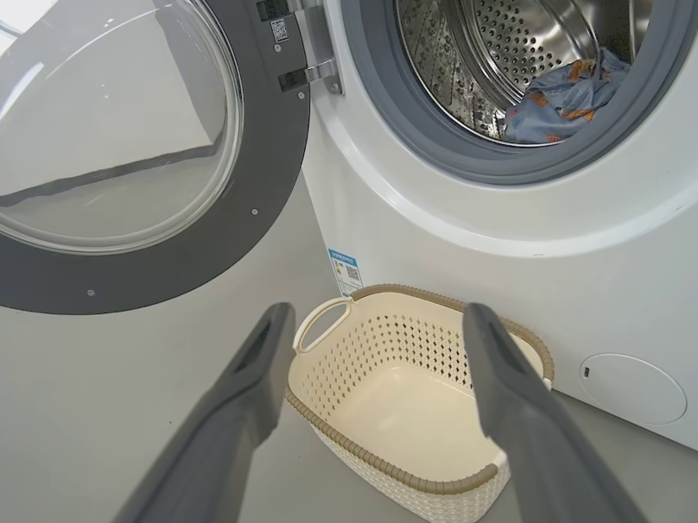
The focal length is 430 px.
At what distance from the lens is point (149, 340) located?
0.81 meters

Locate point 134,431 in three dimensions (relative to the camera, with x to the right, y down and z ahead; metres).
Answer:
(-0.318, 0.253, 0.645)

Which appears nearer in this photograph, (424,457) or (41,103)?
(41,103)

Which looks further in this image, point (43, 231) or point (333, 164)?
point (333, 164)

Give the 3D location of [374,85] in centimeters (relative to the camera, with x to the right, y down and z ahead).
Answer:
(2.9, -19.6, 46.4)

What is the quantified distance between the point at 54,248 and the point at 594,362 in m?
0.57

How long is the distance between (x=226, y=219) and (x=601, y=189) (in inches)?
15.15

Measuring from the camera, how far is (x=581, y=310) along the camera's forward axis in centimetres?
42.3

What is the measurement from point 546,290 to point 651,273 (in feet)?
0.34

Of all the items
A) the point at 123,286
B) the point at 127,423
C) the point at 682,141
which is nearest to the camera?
the point at 682,141

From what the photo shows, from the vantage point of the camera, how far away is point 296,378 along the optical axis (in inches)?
20.39

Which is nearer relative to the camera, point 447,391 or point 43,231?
point 43,231

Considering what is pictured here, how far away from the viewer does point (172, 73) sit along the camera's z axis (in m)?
0.40

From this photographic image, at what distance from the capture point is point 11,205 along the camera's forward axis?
38.3 centimetres

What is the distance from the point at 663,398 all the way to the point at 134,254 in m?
0.57

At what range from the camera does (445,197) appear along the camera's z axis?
19.07 inches

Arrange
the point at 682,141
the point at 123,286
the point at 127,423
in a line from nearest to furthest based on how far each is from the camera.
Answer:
the point at 682,141, the point at 123,286, the point at 127,423

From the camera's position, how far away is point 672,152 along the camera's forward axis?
30.4 centimetres

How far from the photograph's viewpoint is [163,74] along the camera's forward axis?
39.8cm

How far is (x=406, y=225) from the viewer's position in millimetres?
530

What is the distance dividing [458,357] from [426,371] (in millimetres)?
71

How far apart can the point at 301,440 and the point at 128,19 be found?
513mm

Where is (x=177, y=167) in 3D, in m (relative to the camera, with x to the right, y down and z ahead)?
(-0.176, -0.097, 0.441)
